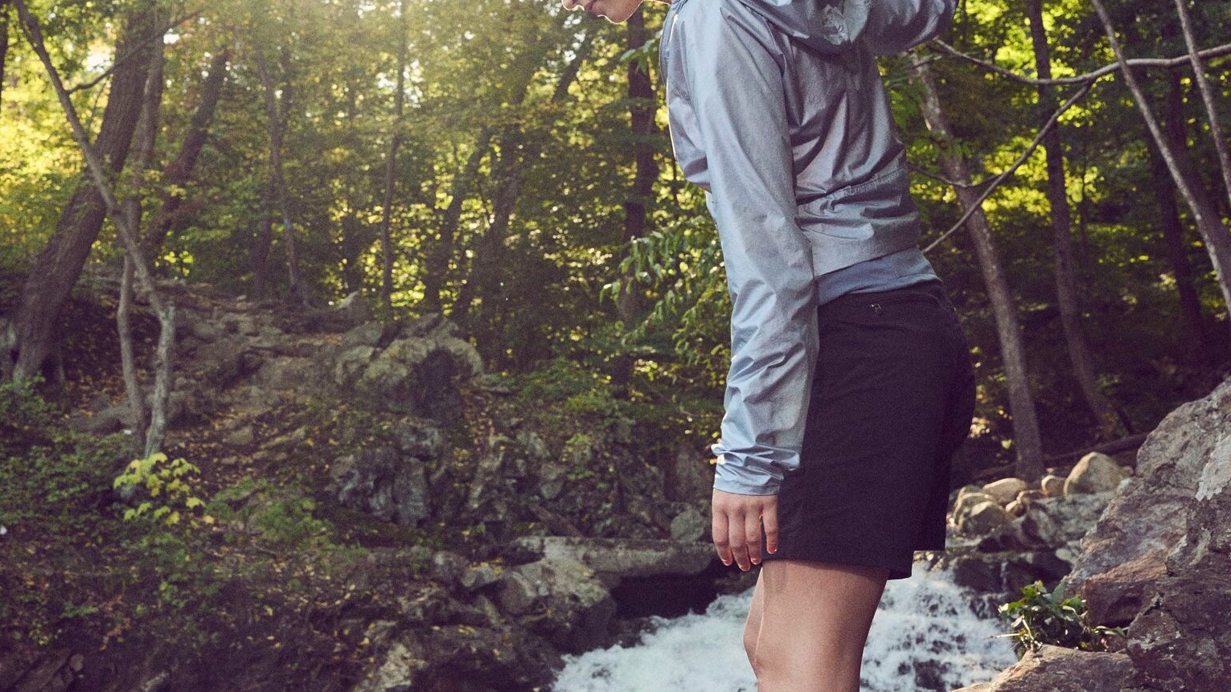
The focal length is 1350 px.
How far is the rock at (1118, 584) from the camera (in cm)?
457.8
